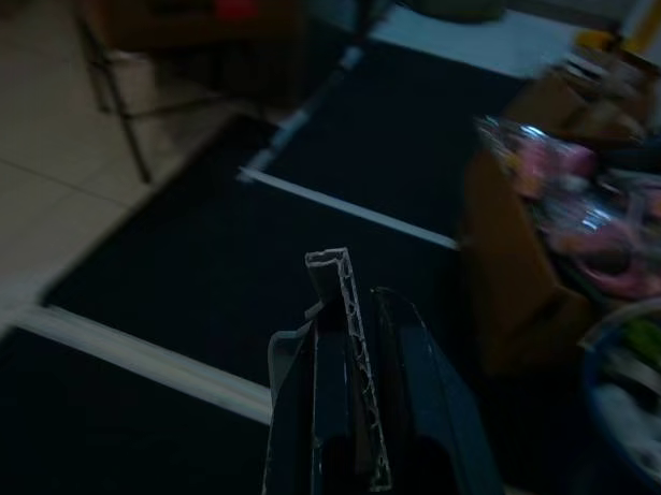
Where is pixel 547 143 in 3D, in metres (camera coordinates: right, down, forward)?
(0.433, -0.208, 0.876)

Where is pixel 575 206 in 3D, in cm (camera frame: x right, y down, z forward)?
(46.2, -7.7, 82.7)

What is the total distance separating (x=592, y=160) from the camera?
0.93 metres

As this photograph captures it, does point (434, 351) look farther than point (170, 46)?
No

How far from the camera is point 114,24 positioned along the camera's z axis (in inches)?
34.64

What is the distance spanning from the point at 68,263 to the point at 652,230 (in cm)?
118.8

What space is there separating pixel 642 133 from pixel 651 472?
0.91 meters

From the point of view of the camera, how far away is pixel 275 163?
1349 mm

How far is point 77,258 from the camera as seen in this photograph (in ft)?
3.35

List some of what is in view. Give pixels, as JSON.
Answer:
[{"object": "grey corrugated plastic scrap", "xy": [361, 348]}]

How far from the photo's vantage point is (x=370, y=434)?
0.08 metres

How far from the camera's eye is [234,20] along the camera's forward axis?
1004mm

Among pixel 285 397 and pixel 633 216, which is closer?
pixel 285 397

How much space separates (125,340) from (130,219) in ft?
1.21

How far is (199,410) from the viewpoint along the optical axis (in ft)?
2.64

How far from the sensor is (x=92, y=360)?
84.3 centimetres

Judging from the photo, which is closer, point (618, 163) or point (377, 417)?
point (377, 417)

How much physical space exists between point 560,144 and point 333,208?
1.909 ft
